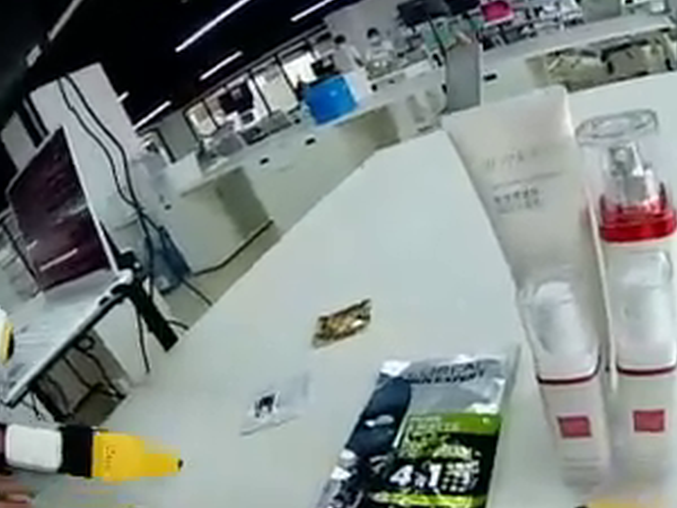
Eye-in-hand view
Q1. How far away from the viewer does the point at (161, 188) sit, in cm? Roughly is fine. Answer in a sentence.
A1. The point at (161, 188) lies at roughly 370 centimeters from the camera.

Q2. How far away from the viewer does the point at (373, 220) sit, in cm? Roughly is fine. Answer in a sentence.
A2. The point at (373, 220) lies at roughly 75 centimeters from the camera.

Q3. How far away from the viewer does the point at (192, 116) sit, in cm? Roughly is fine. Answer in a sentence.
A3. The point at (192, 116) lies at roughly 534 centimeters from the camera.

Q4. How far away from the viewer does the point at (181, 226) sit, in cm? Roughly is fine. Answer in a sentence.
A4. The point at (181, 226) lies at roughly 377 centimeters from the camera.

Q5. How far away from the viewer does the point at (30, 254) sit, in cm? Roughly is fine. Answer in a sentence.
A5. The point at (30, 254) lies at roughly 78 centimeters from the camera.

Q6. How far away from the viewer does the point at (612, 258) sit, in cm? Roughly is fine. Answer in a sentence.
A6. The point at (612, 258) lies at roughly 18 centimeters from the camera.

